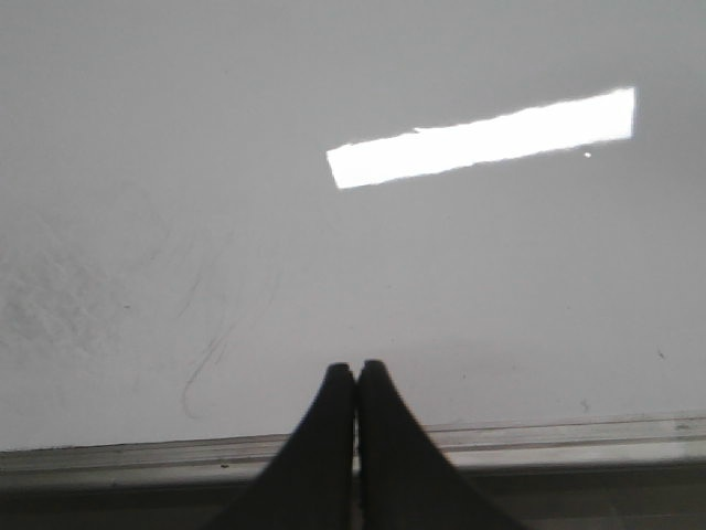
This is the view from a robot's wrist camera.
Operator: How much distance separates the camera from the board at pixel (495,288)? Give it in metres. Number only.
Robot: 0.247
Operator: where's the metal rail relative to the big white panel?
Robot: The metal rail runs along the bottom edge, under the white panel.
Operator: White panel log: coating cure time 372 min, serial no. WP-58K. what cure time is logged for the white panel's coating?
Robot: 372 min
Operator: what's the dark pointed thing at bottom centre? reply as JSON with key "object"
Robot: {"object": "gripper fingers"}
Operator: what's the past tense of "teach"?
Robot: taught
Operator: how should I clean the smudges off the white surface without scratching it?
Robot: wipe lightly with a soft cloth
Operator: What's the camera depth reading for point (458,138)? Give it in metres. Number only.
Robot: 0.272
Operator: Compute the depth of point (494,374) in camera coordinates. Give it in metres. Number only.
Robot: 0.237
